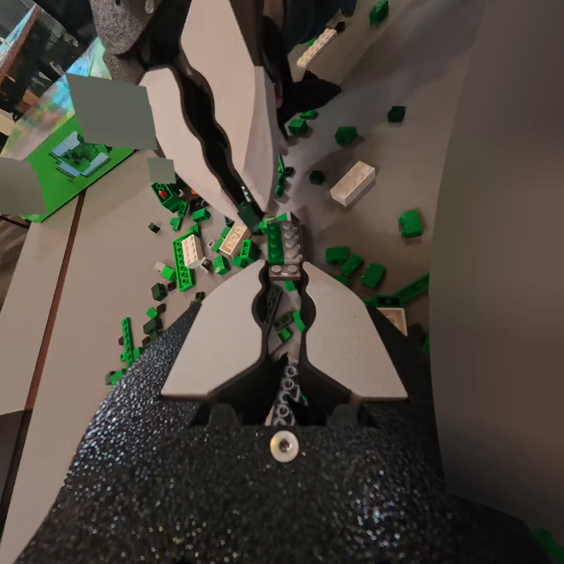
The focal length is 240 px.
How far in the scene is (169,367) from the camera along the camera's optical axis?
0.070 m

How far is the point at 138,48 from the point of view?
119 millimetres

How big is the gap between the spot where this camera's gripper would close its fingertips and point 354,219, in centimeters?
7.8

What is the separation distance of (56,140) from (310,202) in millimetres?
396

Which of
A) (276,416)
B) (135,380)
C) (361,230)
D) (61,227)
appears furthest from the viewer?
(61,227)

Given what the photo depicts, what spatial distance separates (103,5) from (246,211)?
0.127 m

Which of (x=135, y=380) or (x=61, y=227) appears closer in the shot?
(x=135, y=380)

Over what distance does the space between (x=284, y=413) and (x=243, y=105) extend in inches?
6.58

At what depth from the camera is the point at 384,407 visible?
6.1 cm

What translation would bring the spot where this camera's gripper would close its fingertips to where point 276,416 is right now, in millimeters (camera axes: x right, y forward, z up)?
(-4, 6, -94)

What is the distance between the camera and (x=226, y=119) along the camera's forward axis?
0.104 m

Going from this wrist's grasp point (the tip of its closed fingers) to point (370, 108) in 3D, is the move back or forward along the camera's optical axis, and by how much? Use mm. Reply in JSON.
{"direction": "forward", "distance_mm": 66}

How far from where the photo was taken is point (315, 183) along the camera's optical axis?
205 mm

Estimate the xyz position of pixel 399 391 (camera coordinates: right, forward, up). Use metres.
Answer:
(0.032, 0.064, -0.030)

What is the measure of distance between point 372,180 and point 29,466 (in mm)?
434

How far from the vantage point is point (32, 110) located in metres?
0.436

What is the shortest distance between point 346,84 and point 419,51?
6.3 cm

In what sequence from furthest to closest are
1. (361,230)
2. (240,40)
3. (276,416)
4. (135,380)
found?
1. (361,230)
2. (276,416)
3. (240,40)
4. (135,380)

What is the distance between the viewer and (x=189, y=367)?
0.070 metres

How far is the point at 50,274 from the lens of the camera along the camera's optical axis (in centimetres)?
36.8

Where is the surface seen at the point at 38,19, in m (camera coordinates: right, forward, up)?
(-1.901, 1.851, 2.050)

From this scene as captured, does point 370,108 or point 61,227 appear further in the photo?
point 61,227

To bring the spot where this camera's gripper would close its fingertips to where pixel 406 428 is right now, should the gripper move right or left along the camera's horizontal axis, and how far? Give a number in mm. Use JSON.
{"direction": "right", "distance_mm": 30}

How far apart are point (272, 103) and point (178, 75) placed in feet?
0.157

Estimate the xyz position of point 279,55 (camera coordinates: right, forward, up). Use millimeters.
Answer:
(-1, 121, 116)

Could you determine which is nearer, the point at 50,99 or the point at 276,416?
the point at 276,416

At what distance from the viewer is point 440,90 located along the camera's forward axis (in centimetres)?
18.6
